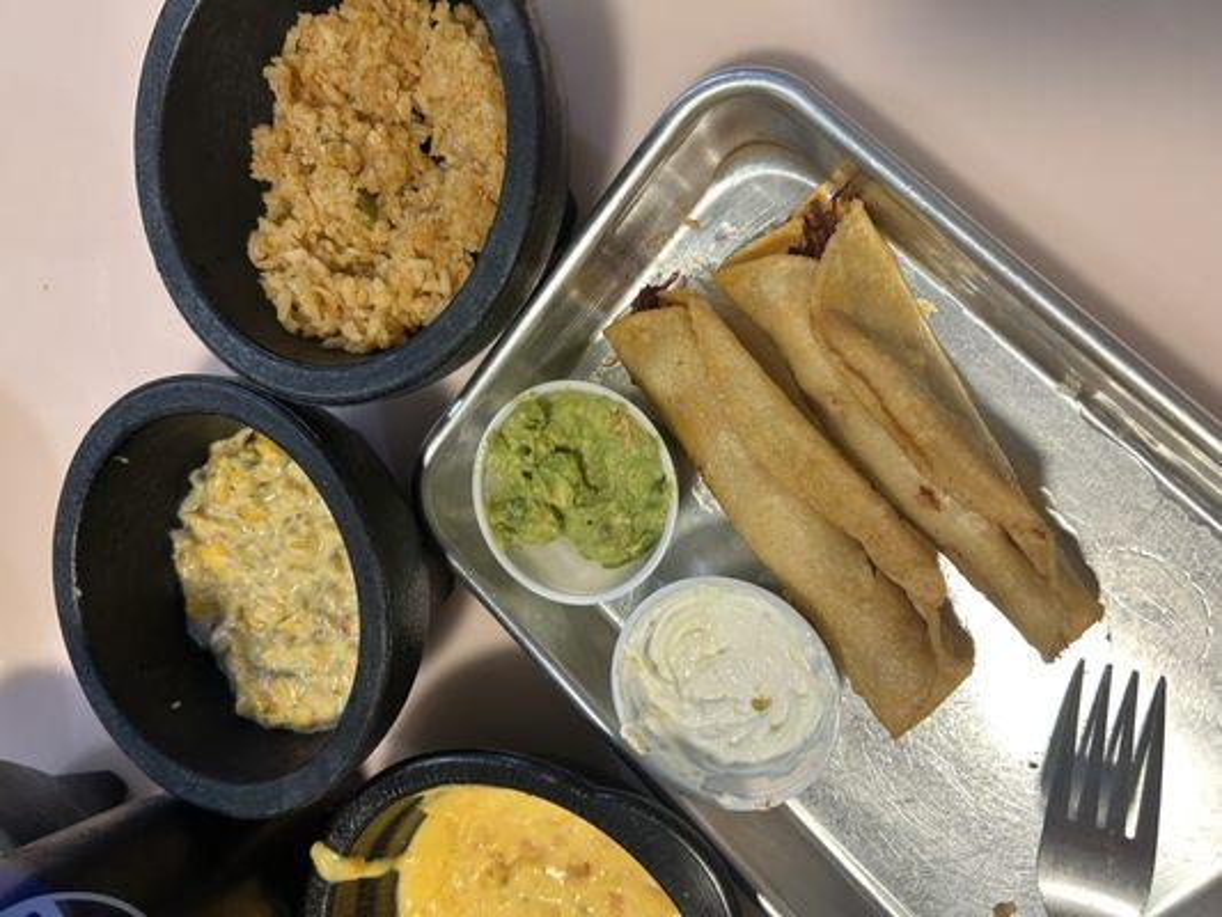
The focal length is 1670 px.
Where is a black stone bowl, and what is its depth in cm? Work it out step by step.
Position in the image: (150, 597)
Opposite edges: (154, 386), (296, 808)
Span in the image = √((296 − 154)² + (808 − 386)²) = 445 px
Physical span ≈ 12.7 cm
Depth = focal length × physical span / span in the image = 1670 × 12.7 / 445 = 47.7 cm
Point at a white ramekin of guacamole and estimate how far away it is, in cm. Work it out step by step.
Position in the image: (574, 491)
Opposite edges: (539, 386), (611, 599)
Span in the image = √((611 − 539)² + (599 − 386)²) = 225 px
Physical span ≈ 6.5 cm
Depth = focal length × physical span / span in the image = 1670 × 6.5 / 225 = 48.2 cm
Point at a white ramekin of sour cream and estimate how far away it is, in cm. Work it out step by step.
Position in the image: (725, 693)
Opposite edges: (643, 601), (810, 782)
Span in the image = √((810 − 643)² + (782 − 601)²) = 246 px
Physical span ≈ 7.2 cm
Depth = focal length × physical span / span in the image = 1670 × 7.2 / 246 = 48.9 cm
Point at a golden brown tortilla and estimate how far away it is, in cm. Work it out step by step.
Position in the image: (909, 420)
Opposite edges: (766, 246), (1069, 640)
Span in the image = √((1069 − 766)² + (640 − 246)²) = 497 px
Physical span ≈ 14.1 cm
Depth = focal length × physical span / span in the image = 1670 × 14.1 / 497 = 47.4 cm
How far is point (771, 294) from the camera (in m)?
0.485
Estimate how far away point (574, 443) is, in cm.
48.5
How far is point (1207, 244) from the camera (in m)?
0.475
